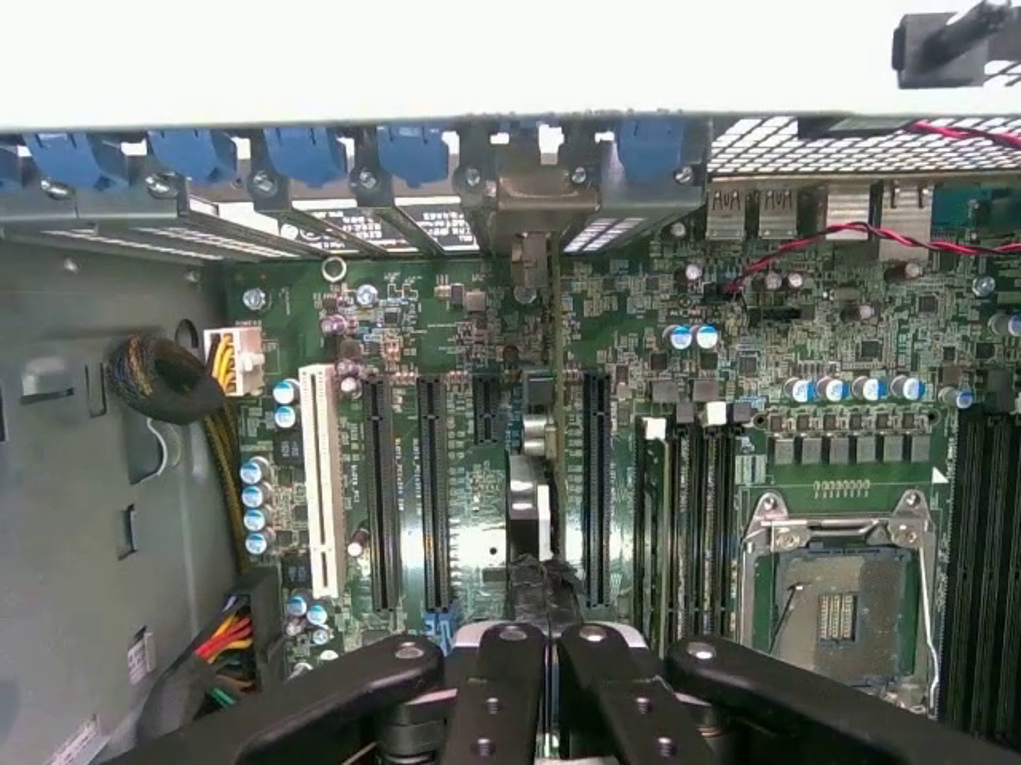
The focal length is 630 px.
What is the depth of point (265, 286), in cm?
23.0
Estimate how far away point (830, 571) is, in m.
0.242
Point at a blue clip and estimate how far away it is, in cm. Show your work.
Location: (303, 155)
Opposite edges: (270, 156), (345, 156)
Size in the image = 345 - 270 = 75 px
Actual size: about 1.3 cm
Depth = focal length * actual size / size in the image = 630 * 1.3 / 75 = 10.9 cm
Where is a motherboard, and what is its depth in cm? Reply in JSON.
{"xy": [766, 321], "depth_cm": 22.9}
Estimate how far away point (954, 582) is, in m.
0.244
